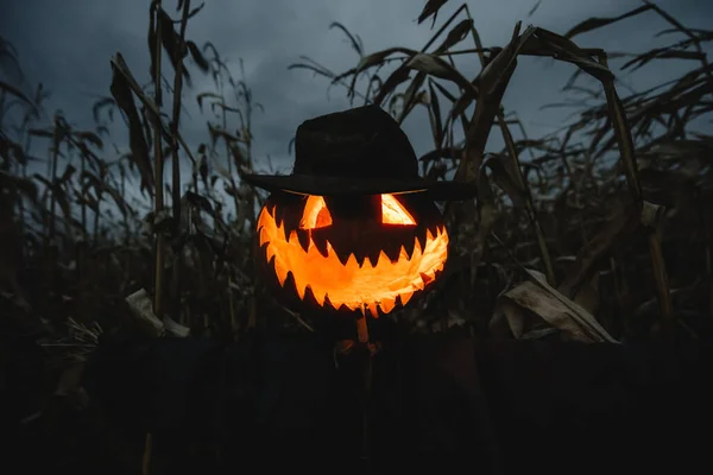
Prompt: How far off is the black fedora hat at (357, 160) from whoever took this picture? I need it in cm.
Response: The camera is 78.0 cm from the black fedora hat at (357, 160).

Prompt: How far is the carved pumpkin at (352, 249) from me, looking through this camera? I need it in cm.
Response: Depth: 77.2 cm.

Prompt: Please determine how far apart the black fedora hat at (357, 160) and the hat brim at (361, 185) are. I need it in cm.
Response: Somewhere around 7.5 cm.

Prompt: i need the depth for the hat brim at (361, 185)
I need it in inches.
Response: Looks like 28.3 in.

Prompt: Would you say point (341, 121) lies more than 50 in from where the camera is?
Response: nope

